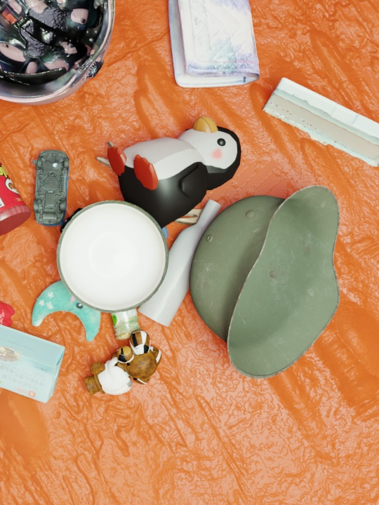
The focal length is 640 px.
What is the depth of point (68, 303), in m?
0.96
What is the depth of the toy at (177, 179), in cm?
94.4
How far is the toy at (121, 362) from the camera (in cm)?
93.8
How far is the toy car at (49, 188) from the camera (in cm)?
98.7
